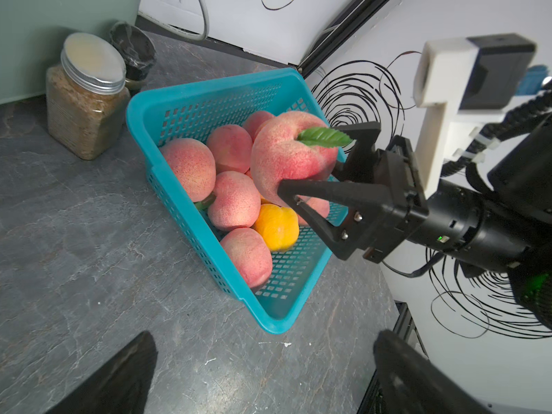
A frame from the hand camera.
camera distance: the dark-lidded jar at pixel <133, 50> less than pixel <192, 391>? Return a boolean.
true
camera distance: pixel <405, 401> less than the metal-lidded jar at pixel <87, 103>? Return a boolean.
true
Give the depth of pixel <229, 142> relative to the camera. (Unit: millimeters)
321 millimeters
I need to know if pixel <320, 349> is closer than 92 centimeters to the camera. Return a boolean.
true
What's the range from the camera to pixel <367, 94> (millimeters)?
654 millimeters
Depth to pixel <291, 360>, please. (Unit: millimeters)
364 millimeters
